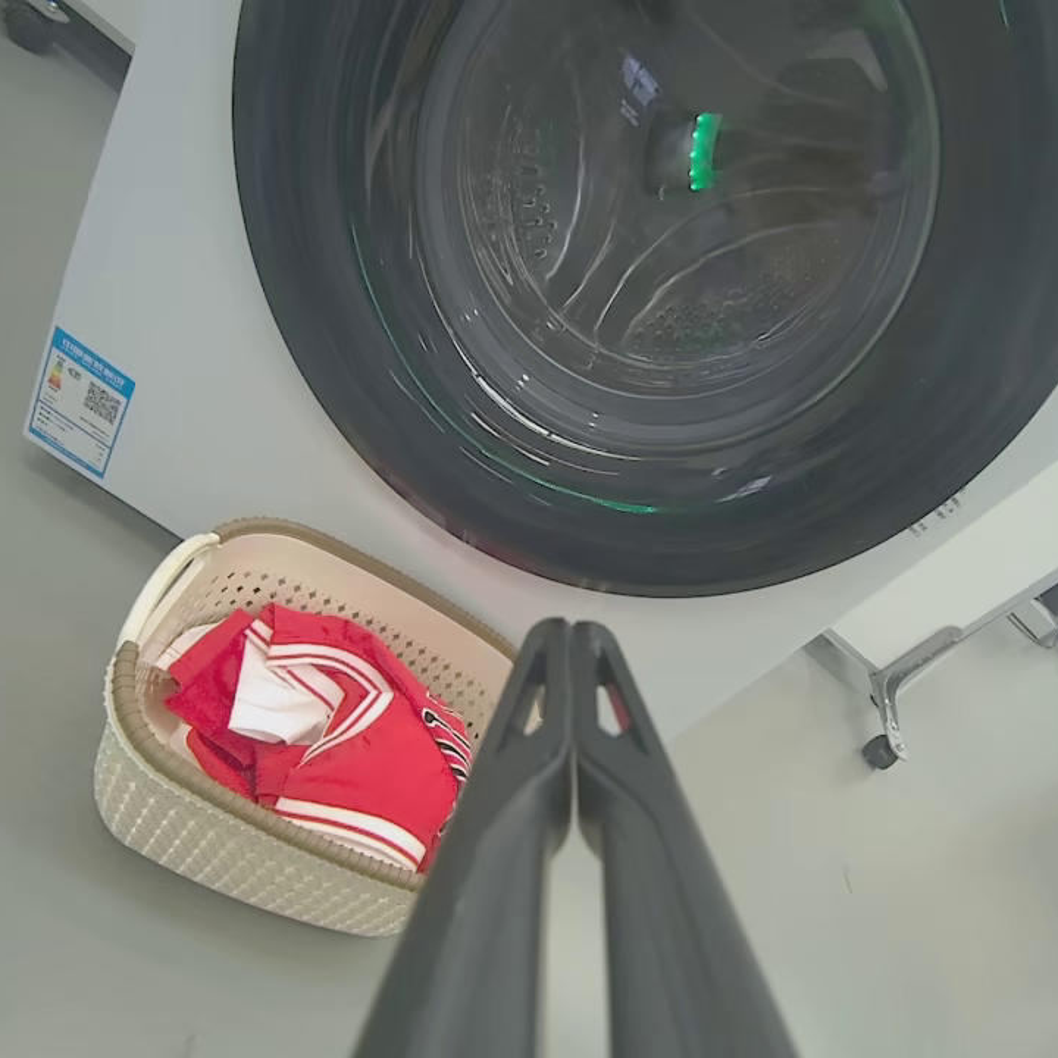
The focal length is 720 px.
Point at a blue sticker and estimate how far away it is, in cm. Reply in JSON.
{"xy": [84, 391], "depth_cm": 53.7}
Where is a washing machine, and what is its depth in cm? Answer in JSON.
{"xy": [620, 299], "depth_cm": 48.3}
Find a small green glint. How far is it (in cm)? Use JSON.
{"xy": [706, 130], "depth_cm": 42.7}
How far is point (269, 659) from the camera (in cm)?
49.7
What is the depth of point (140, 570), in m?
0.539
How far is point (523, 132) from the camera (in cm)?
44.4
